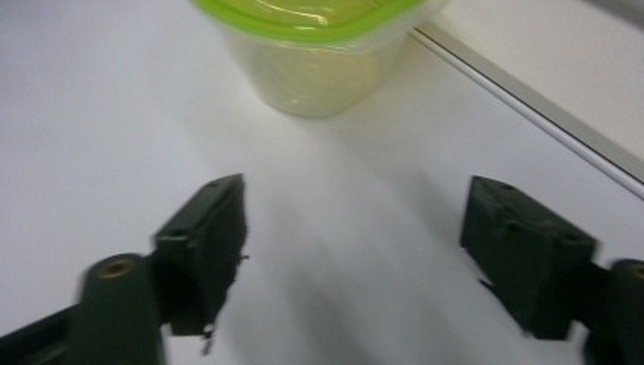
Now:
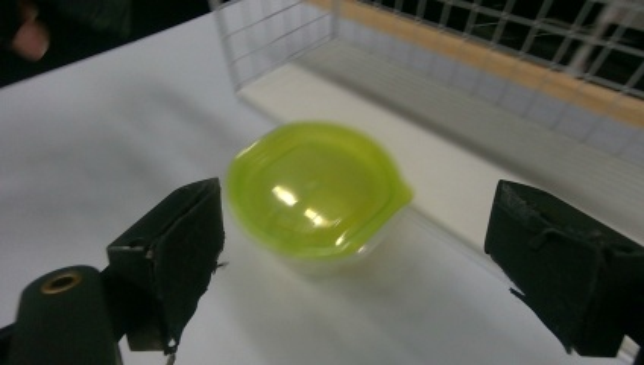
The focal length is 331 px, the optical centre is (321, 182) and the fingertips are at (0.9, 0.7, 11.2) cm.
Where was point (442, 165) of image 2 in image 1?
out of view
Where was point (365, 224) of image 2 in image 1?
[364, 13]
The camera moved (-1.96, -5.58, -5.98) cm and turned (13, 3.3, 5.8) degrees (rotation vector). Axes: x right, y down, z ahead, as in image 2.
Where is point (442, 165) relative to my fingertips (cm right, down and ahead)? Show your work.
In image 1: out of view, so can't triangulate
Depth ≈ 27.2 cm
Right of the camera = (x − centre x) × depth / focal length = (442 − 321) × 27.2 / 331 = 9.9 cm
Down from the camera = (y − centre y) × depth / focal length = (165 − 182) × 27.2 / 331 = -1.4 cm
Offset = (right, down, depth) − fingertips = (9.9, -1.4, 27.2) − (0.9, 0.7, 11.2) = (9.0, -2.1, 16.0) cm
Would closing now pinch that exact spot? no
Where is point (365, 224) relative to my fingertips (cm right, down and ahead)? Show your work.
In image 1: (364, 13)
Lens distortion: small
Without the rotation = (364, 13) rotated by (-13, -3.3, -5.8) degrees = (330, 97)
Parallax in y = 97 − 224 = -127 px
Pixels from centre = 97 − 182 = -85 px
Depth = (focal length × move down − pixels from centre × move ahead) / parallax = (331 × (-5.58) − (-85) × (-5.98)) / (-127) = (-1846.98 − 508.3) / (-127) = -2355.28 / (-127) = 18.5 cm
Right of the camera = (x − centre x) × depth / focal length = (365 − 321) × 18.5 / 331 = 2.5 cm
Down from the camera = (y − centre y) × depth / focal length = (224 − 182) × 18.5 / 331 = 2.3 cm
Offset = (right, down, depth) − fingertips = (2.5, 2.3, 18.5) − (0.9, 0.7, 11.2) = (1.6, 1.6, 7.3) cm
Would closing now pinch that exact spot? no
